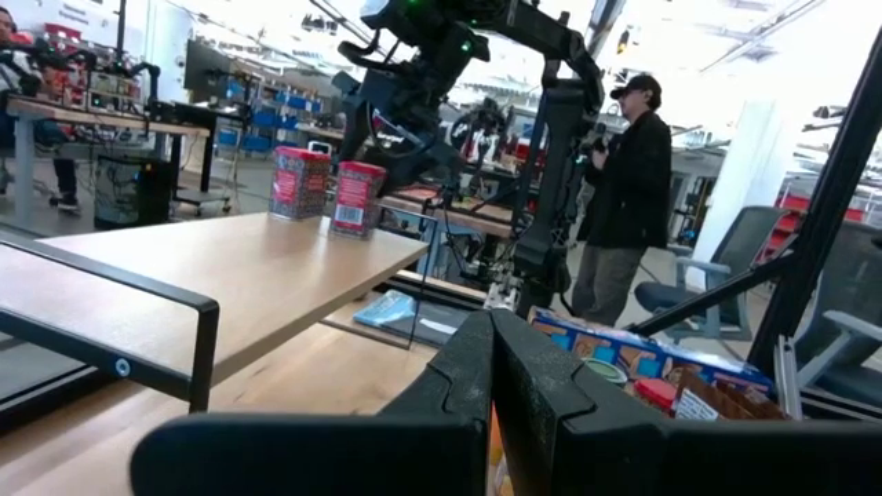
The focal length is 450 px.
Operator: left or right of the gripper, the lid at (656, 390)?
Robot: right
Operator: Per the end effector's camera, does it need to go up or down to point at the lid at (656, 390)?
Robot: down
Operator: Estimate how far from the lens the lid at (656, 390) is.
Robot: 44.4 centimetres
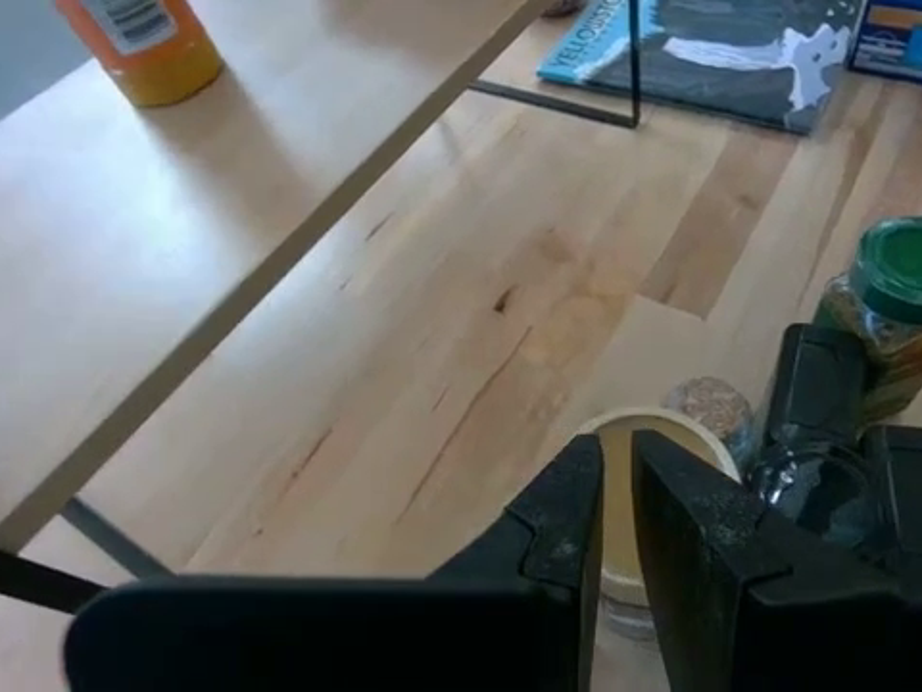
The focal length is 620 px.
Operator: left or right of the gripper, the orange jar at (145, 35)?
Robot: left
Operator: Per the end effector's camera, does it need to go up or down to point at the orange jar at (145, 35)?
Robot: up
Operator: Estimate how far from the lens the orange jar at (145, 35) is.
Robot: 25.7 centimetres
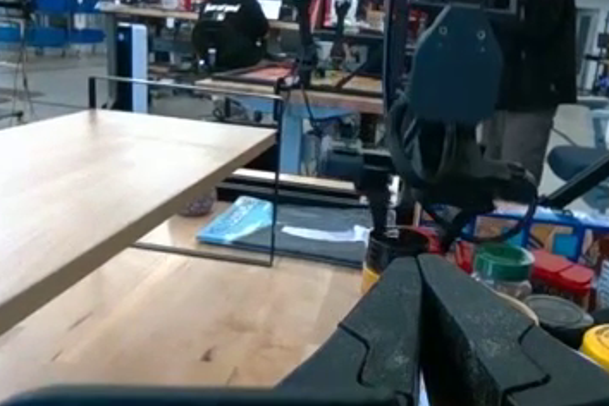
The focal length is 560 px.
Operator: left or right of the gripper, the lid at (503, 262)?
Robot: right
Operator: Estimate how far from the lens the lid at (503, 262) is.
Robot: 39.2 centimetres
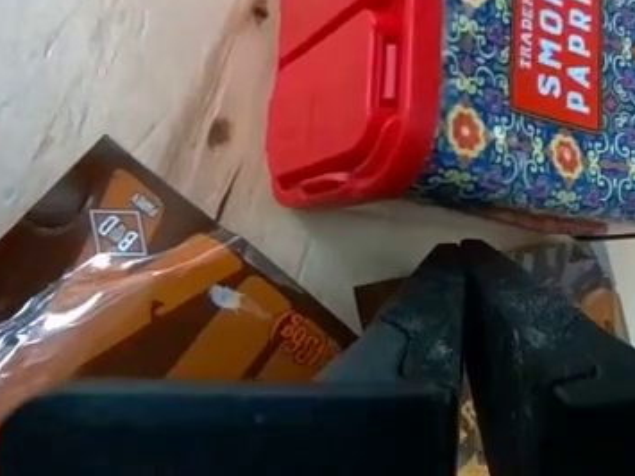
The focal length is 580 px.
Operator: left or right of the gripper, the lid at (353, 111)?
Robot: left
Operator: Estimate how far from the lens the lid at (353, 111) is.
Robot: 8.5 centimetres
